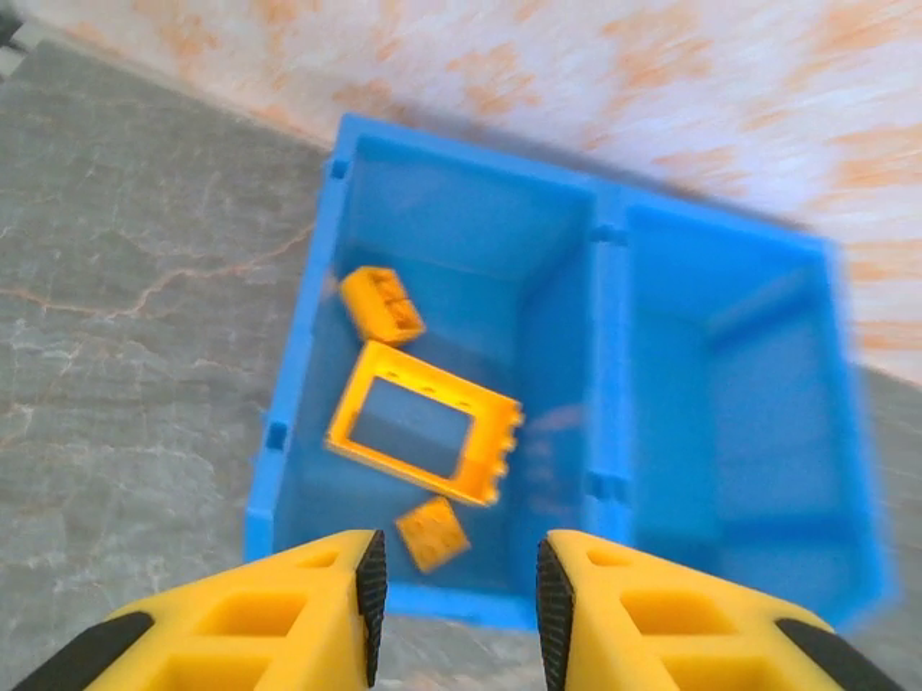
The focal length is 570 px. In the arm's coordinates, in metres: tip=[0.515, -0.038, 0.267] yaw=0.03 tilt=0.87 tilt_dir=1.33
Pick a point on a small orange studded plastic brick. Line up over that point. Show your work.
Small orange studded plastic brick: pixel (434, 536)
Where the gripper would land: (336, 566)
Error right in the picture ≈ 0.054 m
Error up in the picture ≈ 0.016 m
Picture right, in the arm's axes = (cos(yaw), sin(yaw)) = (cos(0.03), sin(0.03)) = (1.000, 0.030)
Picture up, in the arm's axes = (-sin(yaw), cos(yaw)) = (-0.030, 1.000)
Move = error right * picture right + error up * picture up = 0.054 * (1.000, 0.030) + 0.016 * (-0.030, 1.000) = (0.054, 0.018) m
New position = tip + move = (0.515, -0.038) + (0.054, 0.018) = (0.569, -0.020) m
Length of the move = sqrt(0.054^2 + 0.018^2) = 0.057 m
Lined up before moving (within 0.02 m)? 0.057 >= 0.02, so no
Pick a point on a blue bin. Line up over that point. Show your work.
Blue bin: pixel (660, 330)
Where the gripper would land: (336, 566)
Error right in the picture ≈ 0.228 m
Error up in the picture ≈ 0.164 m
Picture right, in the arm's axes = (cos(yaw), sin(yaw)) = (cos(0.03), sin(0.03)) = (1.000, 0.030)
Picture up, in the arm's axes = (-sin(yaw), cos(yaw)) = (-0.030, 1.000)
Move = error right * picture right + error up * picture up = 0.228 * (1.000, 0.030) + 0.164 * (-0.030, 1.000) = (0.223, 0.171) m
New position = tip + move = (0.515, -0.038) + (0.223, 0.171) = (0.738, 0.133) m
Length of the move = sqrt(0.223^2 + 0.171^2) = 0.281 m
Lined up before moving (within 0.02 m)? 0.281 >= 0.02, so no
